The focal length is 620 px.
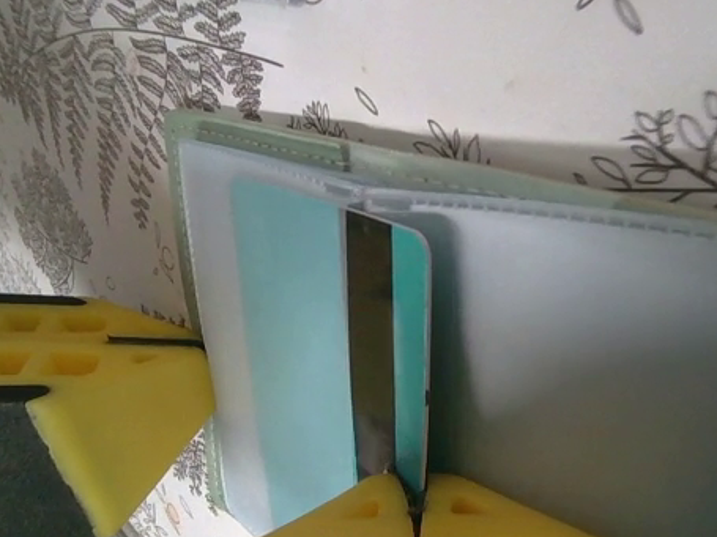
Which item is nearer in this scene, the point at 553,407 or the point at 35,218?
the point at 553,407

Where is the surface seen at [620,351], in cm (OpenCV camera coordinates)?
(3.0, 0.9, 6.7)

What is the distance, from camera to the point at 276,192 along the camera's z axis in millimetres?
105

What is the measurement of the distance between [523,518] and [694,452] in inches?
0.87

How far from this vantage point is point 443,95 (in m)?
0.083

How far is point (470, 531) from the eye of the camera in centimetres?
7.2

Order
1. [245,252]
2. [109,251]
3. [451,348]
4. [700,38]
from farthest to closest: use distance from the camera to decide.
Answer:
1. [109,251]
2. [245,252]
3. [451,348]
4. [700,38]

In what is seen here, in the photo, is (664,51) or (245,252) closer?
(664,51)

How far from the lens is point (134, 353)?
137 mm

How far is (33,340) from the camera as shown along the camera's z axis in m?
0.137

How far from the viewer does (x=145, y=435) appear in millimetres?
132

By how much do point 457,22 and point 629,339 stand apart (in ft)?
0.148

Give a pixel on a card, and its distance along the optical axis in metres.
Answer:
[405,353], 0.087 metres

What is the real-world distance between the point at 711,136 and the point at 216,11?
0.300ft

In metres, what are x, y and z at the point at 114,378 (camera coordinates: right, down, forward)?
(-0.049, 0.022, 0.127)

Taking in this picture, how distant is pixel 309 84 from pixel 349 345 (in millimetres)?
44

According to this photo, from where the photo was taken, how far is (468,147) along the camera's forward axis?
0.271ft

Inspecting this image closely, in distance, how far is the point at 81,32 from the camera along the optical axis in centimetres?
16.3
